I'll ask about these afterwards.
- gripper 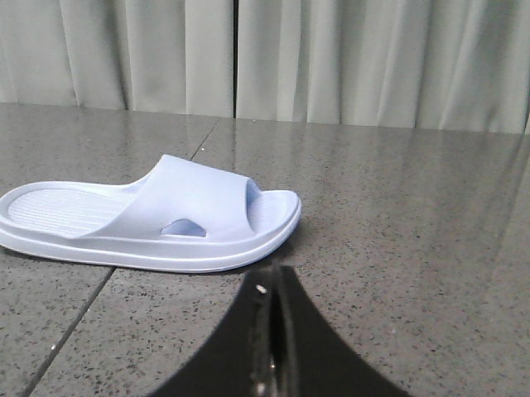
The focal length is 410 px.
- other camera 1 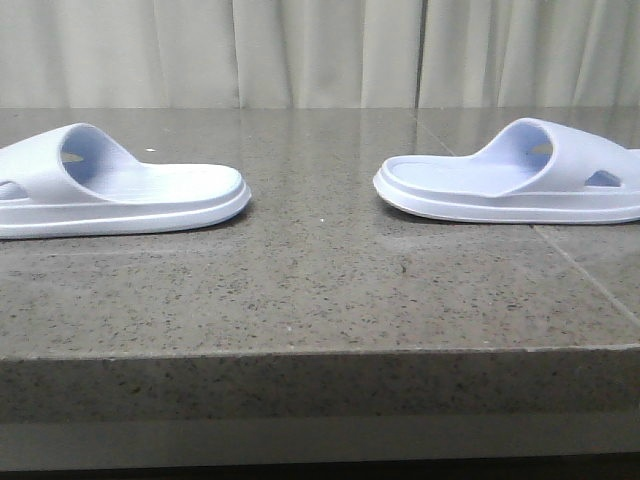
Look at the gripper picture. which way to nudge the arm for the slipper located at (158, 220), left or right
left
